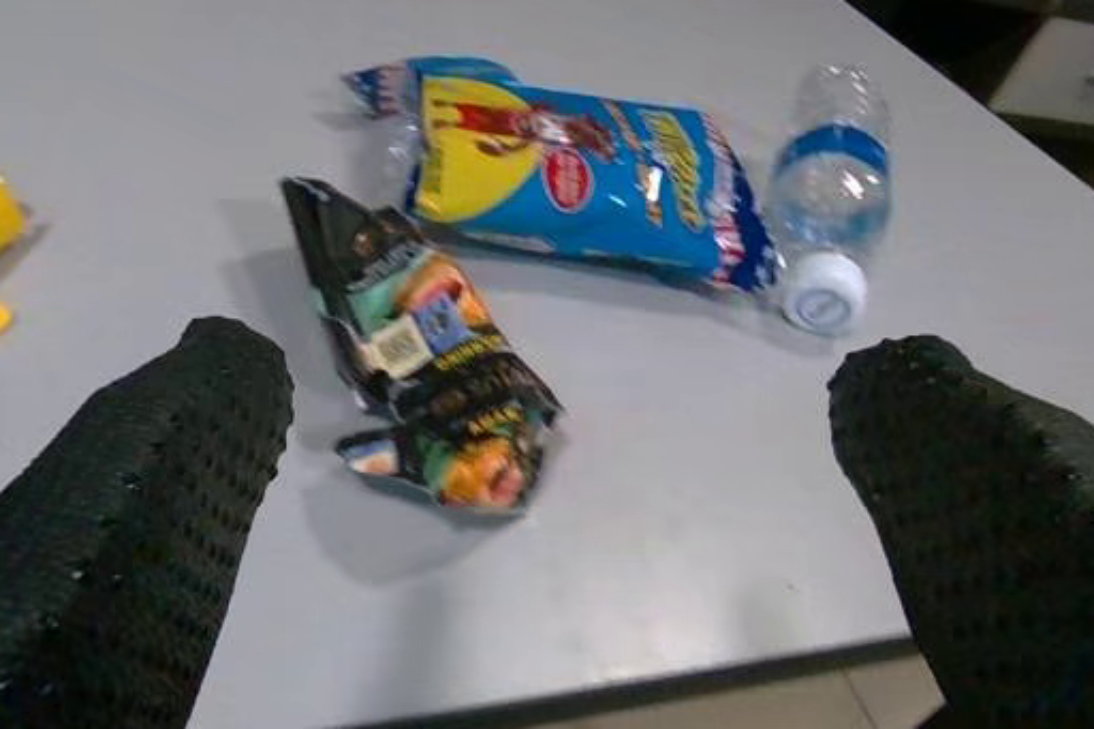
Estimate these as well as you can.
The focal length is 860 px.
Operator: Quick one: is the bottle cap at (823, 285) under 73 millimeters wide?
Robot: Yes
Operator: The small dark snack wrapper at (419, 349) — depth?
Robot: Approx. 252 millimeters
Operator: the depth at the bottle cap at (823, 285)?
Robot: Approx. 326 millimeters
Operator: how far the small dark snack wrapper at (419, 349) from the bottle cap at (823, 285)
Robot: Approx. 165 millimeters
